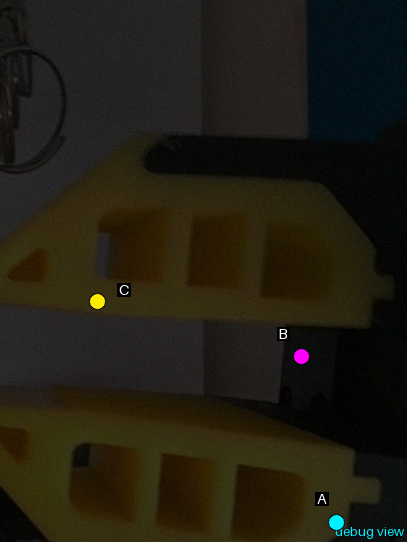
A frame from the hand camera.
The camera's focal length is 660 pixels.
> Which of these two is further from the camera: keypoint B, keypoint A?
keypoint B
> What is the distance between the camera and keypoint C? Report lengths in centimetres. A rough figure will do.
9
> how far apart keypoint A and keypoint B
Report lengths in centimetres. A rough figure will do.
5
